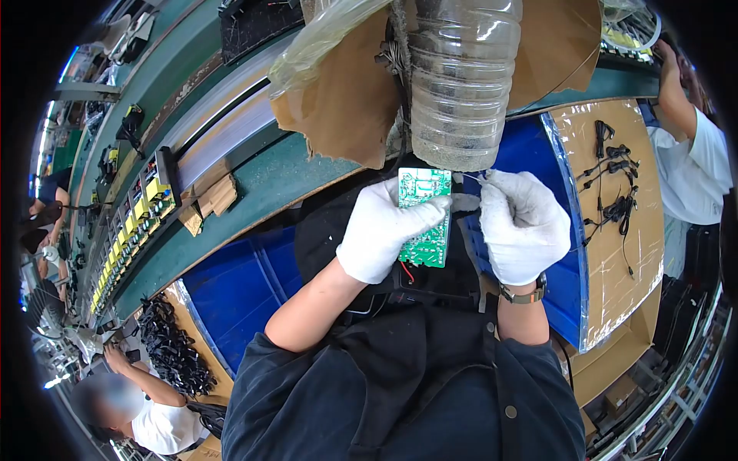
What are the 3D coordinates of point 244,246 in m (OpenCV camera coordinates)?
(-0.405, 0.002, 0.615)

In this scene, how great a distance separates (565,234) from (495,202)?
0.064 metres

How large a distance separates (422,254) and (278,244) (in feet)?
2.246

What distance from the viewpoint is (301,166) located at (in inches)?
10.57

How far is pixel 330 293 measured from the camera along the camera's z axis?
25.4 centimetres

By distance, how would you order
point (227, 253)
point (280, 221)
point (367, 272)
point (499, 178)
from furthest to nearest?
point (280, 221) → point (227, 253) → point (367, 272) → point (499, 178)

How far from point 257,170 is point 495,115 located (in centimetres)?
28.3

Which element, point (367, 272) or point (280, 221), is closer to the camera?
point (367, 272)

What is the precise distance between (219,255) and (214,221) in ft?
0.902

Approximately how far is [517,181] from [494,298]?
224 mm

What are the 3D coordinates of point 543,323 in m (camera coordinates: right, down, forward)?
(0.248, 0.119, 0.280)

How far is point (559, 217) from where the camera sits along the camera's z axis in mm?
133

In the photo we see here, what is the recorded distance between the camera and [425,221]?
0.584 ft

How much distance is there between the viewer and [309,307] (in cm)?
27.4

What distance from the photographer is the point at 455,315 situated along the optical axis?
30.6 centimetres

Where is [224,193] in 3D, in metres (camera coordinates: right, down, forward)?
(-0.214, -0.072, 0.265)

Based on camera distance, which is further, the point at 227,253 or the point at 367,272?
the point at 227,253

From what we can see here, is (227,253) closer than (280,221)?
Yes

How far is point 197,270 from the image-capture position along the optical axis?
40.8 centimetres

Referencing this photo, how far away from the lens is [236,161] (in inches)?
10.52

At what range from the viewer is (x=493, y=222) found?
0.156 metres

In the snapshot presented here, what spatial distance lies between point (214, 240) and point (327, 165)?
0.211 m

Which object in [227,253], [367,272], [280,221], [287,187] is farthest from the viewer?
[280,221]
